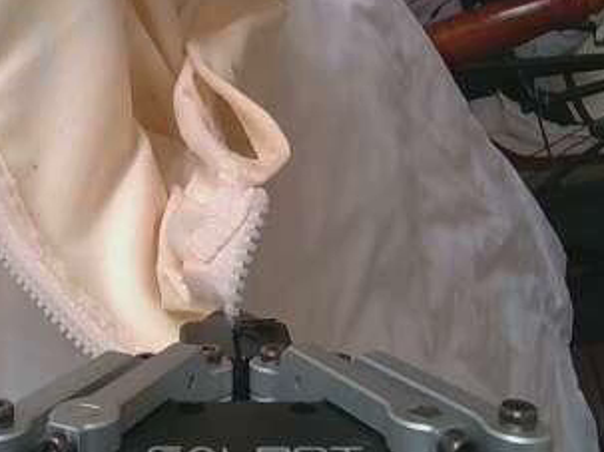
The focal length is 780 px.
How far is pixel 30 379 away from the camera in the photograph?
0.298 m

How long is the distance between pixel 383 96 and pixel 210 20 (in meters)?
0.414

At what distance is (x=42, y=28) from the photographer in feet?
0.925

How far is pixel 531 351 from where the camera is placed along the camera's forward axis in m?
1.169

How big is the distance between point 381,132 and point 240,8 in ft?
1.151

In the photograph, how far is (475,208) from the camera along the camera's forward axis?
1.082m

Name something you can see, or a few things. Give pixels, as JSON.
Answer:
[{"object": "fabric", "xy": [210, 231]}]

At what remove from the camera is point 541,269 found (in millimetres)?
1449

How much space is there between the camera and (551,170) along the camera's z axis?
2.285 metres

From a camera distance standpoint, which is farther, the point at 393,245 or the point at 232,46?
the point at 393,245

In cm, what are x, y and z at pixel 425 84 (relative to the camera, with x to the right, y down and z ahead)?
(15.4, -18.0, 100.1)

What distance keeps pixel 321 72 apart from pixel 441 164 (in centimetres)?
34.3

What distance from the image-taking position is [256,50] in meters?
0.393

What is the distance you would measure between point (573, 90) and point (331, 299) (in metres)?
1.857

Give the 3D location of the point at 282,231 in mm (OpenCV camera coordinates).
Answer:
(-14, 3, 536)

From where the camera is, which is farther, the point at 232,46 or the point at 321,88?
the point at 321,88

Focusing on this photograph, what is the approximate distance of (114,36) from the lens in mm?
296
